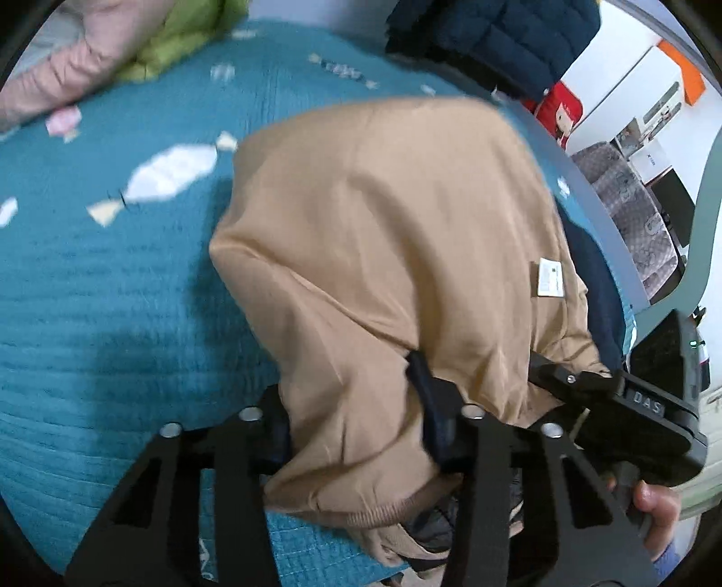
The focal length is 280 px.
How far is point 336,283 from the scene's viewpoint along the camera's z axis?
10.4cm

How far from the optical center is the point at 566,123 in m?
0.952

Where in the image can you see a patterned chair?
(631, 216)

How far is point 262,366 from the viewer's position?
0.168 metres

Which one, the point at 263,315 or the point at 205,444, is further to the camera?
the point at 263,315

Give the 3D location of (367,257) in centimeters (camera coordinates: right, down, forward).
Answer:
(0.3, -1.3, 10.8)

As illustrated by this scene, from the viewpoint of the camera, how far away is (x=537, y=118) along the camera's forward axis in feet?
3.249

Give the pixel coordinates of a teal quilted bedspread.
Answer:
(90, 316)

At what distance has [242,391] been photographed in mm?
155

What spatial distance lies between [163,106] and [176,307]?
0.290m

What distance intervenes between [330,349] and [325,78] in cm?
50.7

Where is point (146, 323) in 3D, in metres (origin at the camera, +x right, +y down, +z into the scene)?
(-0.143, 0.022, 0.143)

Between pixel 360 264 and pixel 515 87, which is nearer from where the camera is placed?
pixel 360 264

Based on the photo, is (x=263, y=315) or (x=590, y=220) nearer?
(x=263, y=315)

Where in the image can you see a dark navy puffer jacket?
(496, 40)

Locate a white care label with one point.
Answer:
(550, 277)

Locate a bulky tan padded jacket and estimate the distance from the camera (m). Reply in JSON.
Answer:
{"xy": [406, 253], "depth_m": 0.115}

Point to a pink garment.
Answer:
(67,81)

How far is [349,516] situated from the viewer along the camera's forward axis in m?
0.066

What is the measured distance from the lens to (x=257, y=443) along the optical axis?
0.067 m

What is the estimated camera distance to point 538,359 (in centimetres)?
14.3

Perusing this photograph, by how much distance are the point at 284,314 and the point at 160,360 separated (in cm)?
11.7
